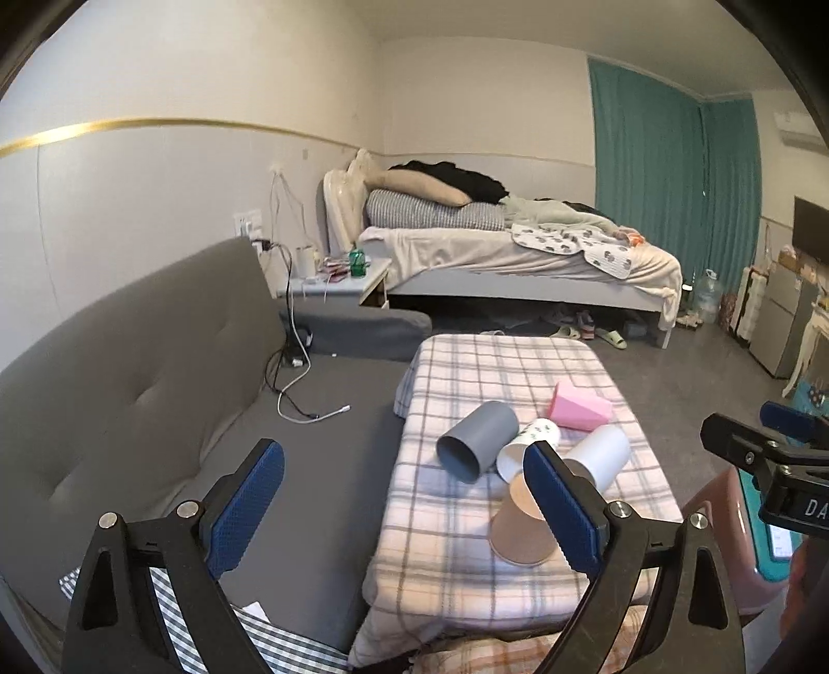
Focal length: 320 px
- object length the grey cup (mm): 117
